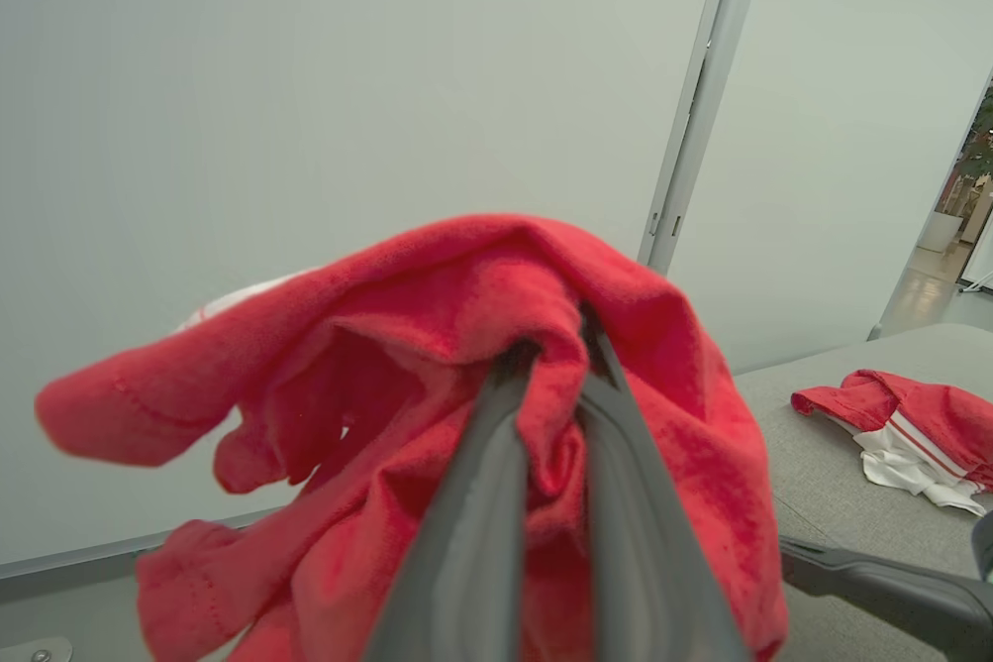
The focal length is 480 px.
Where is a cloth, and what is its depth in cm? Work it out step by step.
Pixel: (947, 445)
Opposite edges: (899, 488), (936, 383)
Apparent span = sqrt((936 - 899)^2 + (488 - 383)^2) = 111 px
Real span: about 10.5 cm
Distance from the camera = focal length * real span / apparent span = 480 * 10.5 / 111 = 45.4 cm
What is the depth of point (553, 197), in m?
0.653
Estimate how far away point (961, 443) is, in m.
0.419
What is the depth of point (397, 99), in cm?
49.8
